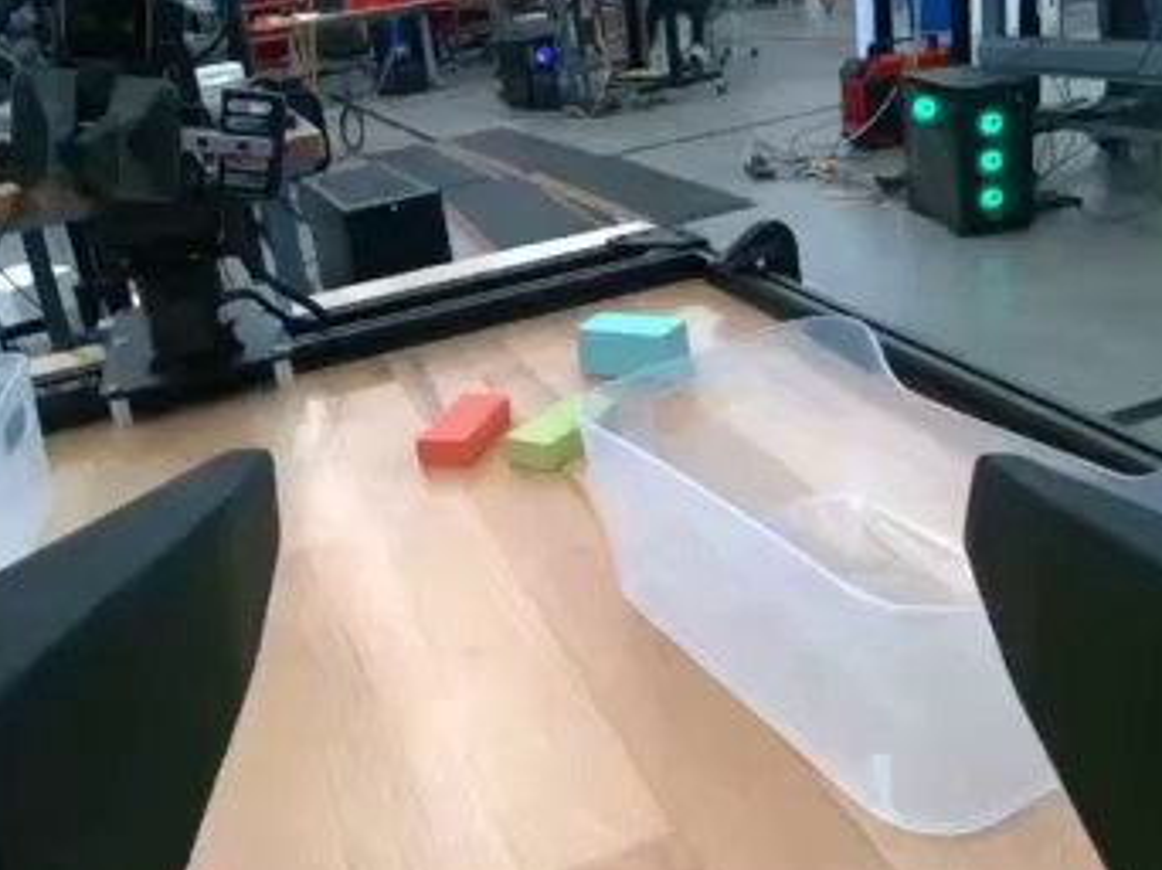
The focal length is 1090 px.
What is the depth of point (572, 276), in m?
0.80
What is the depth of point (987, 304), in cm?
297.7
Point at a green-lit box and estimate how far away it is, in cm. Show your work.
Location: (973, 151)
Edge pixels: (905, 149), (1031, 149)
Apparent span = 1031 - 905 = 126 px
Actual span ≈ 42.5 cm
Depth = focal length · actual span / apparent span = 1090 · 42.5 / 126 = 367.7 cm
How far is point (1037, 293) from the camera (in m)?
3.00
